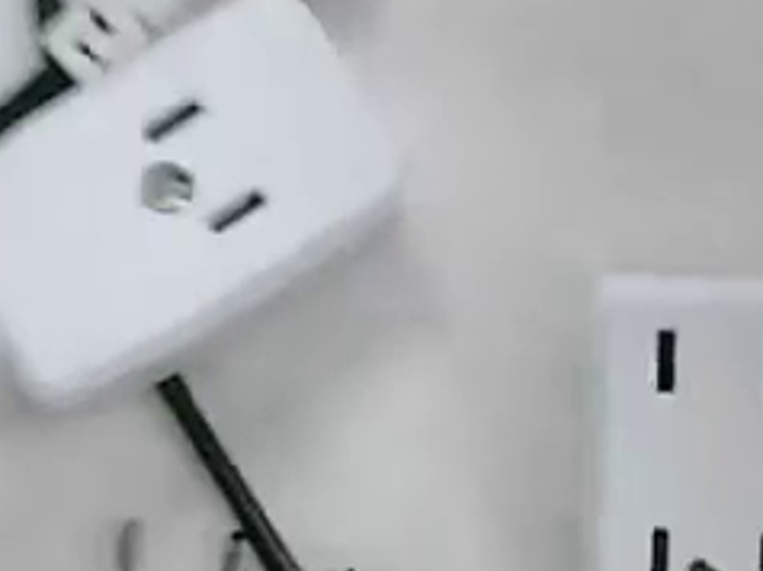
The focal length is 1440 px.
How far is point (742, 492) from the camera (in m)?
0.173
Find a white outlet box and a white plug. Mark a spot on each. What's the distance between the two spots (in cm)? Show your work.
White outlet box: pixel (722, 434), depth ≈ 17.2 cm
White plug: pixel (226, 161), depth ≈ 16.8 cm
Gap in the image plane ≈ 6.7 cm
Depth gap = 17.2 - 16.8 = 0.4 cm
Distance = sqrt(gap in the image plane^2 + depth gap^2) = sqrt(6.7^2 + 0.4^2) = 6.7 cm
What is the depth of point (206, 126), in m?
0.168
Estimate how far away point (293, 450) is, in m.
0.182
